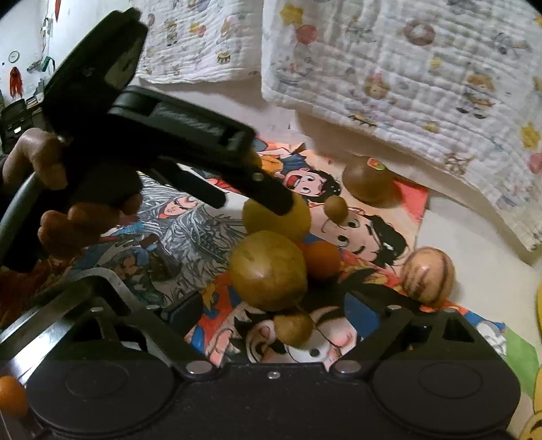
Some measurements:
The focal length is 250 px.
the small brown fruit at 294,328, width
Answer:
2.8 cm
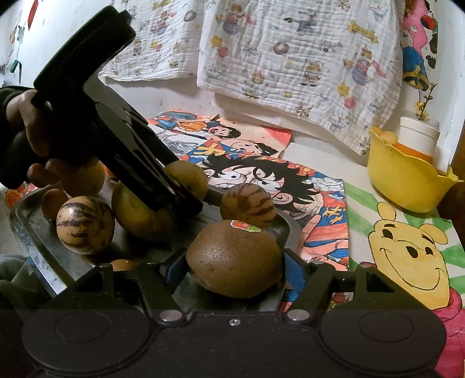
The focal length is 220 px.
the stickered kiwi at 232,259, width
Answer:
5.6 cm
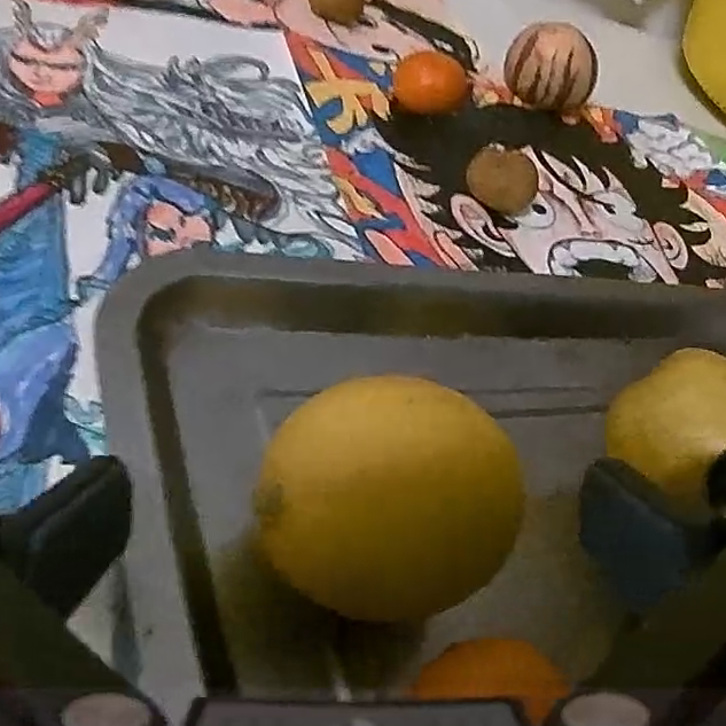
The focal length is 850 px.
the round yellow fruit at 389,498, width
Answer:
5.8 cm
